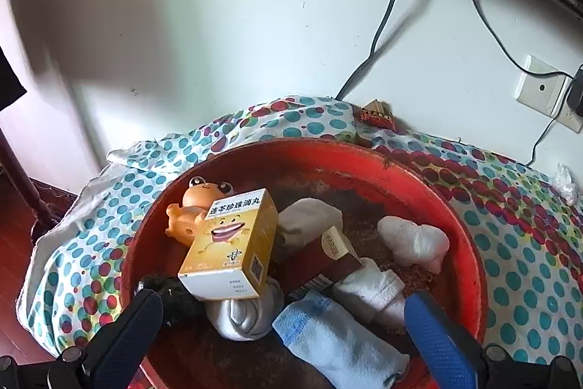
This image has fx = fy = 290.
Bucketing x into two bins where bin 0 is the right half, which does the orange frog toy fall in, column 1 or column 0? Answer in JSON.

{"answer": "column 1"}

To drag the orange frog toy toward the centre of the photo, which way should it be pulled, right or left? Answer in JSON.

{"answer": "right"}

